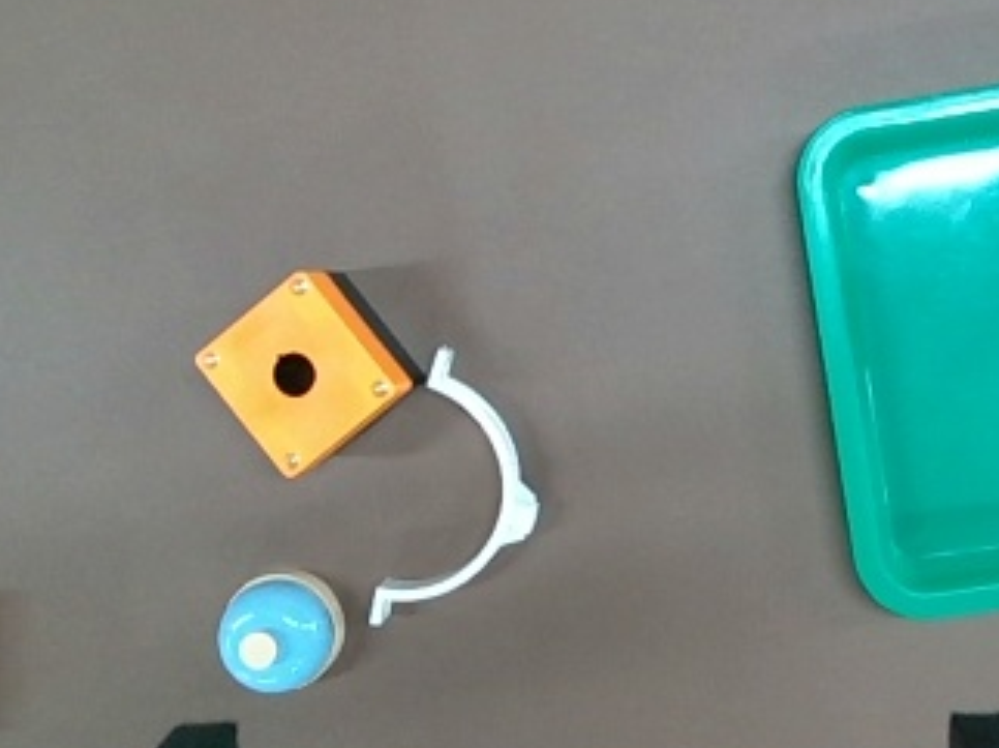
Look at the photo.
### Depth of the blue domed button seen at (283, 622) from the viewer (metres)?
0.625

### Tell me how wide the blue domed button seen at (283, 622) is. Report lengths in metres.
0.063

